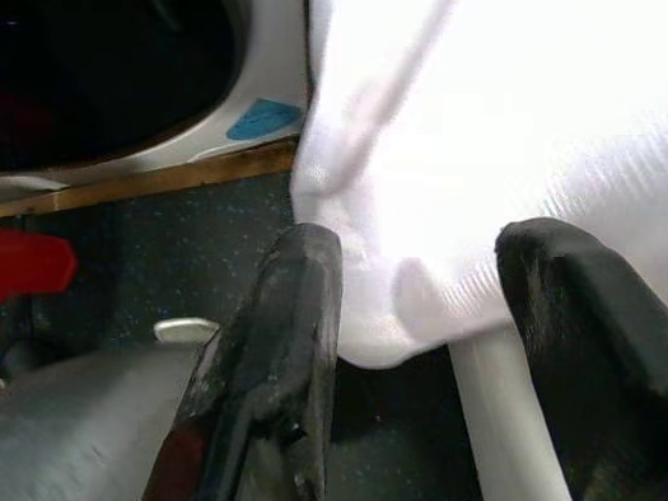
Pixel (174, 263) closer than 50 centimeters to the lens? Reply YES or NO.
NO

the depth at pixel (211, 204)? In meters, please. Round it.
0.67 meters

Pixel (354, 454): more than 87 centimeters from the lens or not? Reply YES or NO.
NO

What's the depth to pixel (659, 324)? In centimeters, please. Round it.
6 centimeters

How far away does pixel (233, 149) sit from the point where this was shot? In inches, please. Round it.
29 inches

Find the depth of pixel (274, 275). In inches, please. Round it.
3 inches

